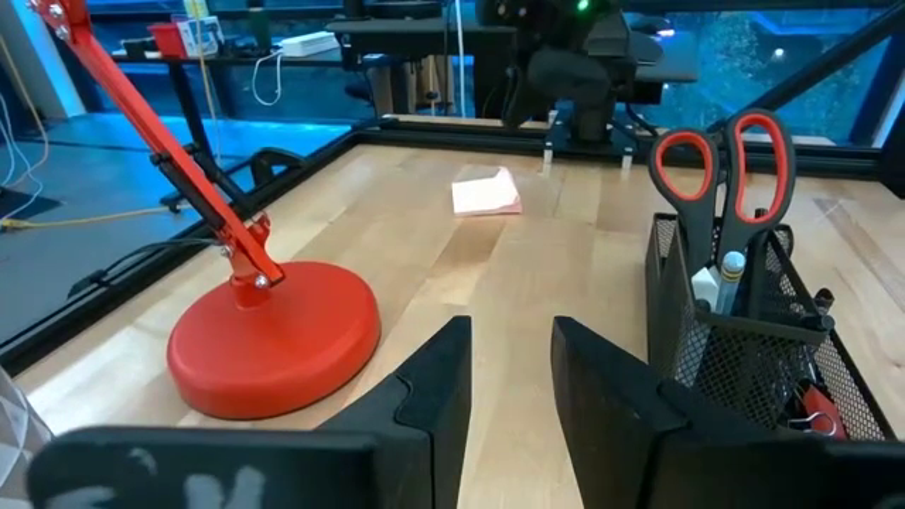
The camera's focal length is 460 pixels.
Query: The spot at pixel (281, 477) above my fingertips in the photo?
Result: Nope.
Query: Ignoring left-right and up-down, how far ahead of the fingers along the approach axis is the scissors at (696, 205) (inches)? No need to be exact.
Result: 6 inches.
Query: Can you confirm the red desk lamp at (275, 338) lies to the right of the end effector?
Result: nope
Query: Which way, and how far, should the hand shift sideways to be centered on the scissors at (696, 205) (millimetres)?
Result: Just about 129 millimetres right.
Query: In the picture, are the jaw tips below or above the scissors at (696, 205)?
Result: In the picture, the jaw tips are below the scissors at (696, 205).
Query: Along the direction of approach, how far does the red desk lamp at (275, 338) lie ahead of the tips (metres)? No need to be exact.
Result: 0.18 metres along the approach axis.
